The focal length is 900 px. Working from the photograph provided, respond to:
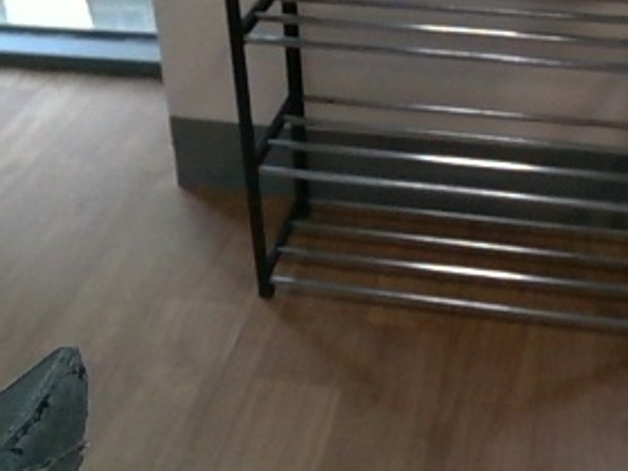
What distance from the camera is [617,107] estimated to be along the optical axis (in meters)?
1.123

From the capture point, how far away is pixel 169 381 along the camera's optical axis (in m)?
0.978

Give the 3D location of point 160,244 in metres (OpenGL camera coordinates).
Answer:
(-0.195, -0.010, -1.178)

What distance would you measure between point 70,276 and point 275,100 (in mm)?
354

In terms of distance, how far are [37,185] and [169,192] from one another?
0.194 meters

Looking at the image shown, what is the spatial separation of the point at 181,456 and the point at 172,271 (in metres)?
0.289

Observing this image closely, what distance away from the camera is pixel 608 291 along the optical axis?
3.405 feet

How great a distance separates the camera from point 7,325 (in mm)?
1064

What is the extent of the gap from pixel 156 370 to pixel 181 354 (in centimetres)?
3.3

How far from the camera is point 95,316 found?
106.9 cm

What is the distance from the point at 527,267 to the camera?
1.109m

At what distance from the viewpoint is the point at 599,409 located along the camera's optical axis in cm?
90.8

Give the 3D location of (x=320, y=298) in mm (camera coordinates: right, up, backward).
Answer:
(9, -73, -1069)

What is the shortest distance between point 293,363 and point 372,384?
9.1 cm

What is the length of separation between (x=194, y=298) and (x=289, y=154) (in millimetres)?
252

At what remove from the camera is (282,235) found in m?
1.150

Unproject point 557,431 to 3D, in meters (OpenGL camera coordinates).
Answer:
(0.243, -0.195, -0.891)

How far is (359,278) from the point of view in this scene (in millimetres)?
1102
